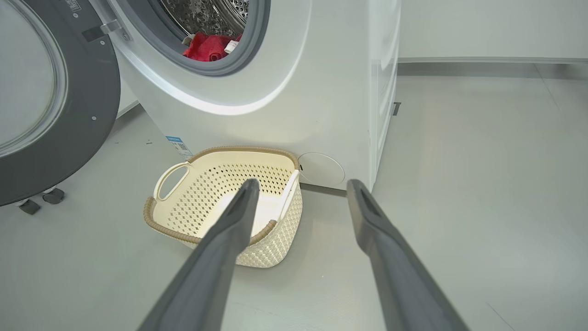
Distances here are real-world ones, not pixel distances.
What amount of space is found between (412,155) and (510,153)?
0.223 metres

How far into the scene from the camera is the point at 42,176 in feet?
1.266

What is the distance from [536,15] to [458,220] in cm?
67.0

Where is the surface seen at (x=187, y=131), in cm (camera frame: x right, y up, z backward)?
(-26.7, 12.8, -57.4)

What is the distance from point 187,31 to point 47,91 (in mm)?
274

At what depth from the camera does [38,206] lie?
2.604 feet

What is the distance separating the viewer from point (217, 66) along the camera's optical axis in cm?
41.9

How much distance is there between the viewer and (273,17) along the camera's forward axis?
32.5 centimetres

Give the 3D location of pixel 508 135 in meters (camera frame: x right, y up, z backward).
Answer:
(0.560, 0.120, -0.575)

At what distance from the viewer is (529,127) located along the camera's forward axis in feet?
1.895

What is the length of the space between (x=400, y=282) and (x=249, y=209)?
61mm

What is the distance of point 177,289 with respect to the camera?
0.062m

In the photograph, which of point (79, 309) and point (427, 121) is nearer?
point (79, 309)

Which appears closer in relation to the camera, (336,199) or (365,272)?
(365,272)

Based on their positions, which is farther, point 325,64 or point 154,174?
point 154,174

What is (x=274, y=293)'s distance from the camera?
0.424 m

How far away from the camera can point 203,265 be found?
0.069 metres

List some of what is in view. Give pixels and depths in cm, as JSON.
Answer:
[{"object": "red clothes", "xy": [206, 45], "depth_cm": 45.3}, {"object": "washing machine", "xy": [298, 92], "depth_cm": 37.9}]
